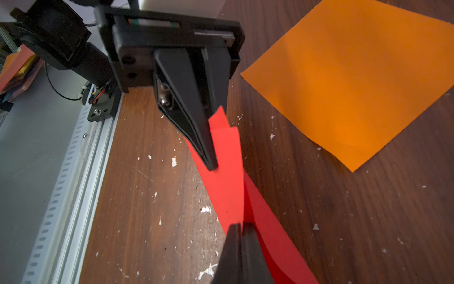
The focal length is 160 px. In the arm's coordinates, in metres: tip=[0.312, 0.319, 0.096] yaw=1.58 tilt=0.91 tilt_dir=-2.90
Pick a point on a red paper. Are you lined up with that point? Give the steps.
Red paper: pixel (228, 177)
Going straight down, the gripper lands at: (256, 226)
Error right in the image ≈ -0.003 m
Error up in the image ≈ 0.031 m
Image right, in the arm's axes = (cos(yaw), sin(yaw)) = (cos(1.58), sin(1.58)) = (-0.009, 1.000)
Image up, in the arm's axes = (-sin(yaw), cos(yaw)) = (-1.000, -0.009)
Move = error right × image right + error up × image up = -0.003 × (-0.009, 1.000) + 0.031 × (-1.000, -0.009) = (-0.031, -0.003) m
Target = tip + move = (0.312, 0.319) + (-0.031, -0.003) = (0.281, 0.316) m
Length of the move = √((-0.031)² + (-0.003)²) = 0.031 m
Lined up (within 0.02 m)? 0.031 ≥ 0.02, so no
